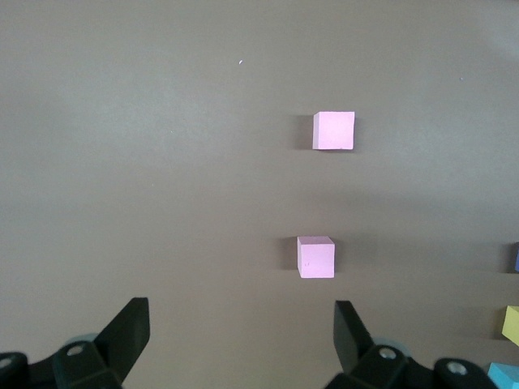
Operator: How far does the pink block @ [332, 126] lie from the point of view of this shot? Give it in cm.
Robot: 53.0 cm
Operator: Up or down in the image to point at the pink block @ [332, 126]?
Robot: up
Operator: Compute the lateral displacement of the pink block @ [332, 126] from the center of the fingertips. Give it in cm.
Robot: 12.9 cm right
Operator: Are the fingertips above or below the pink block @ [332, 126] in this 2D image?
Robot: below
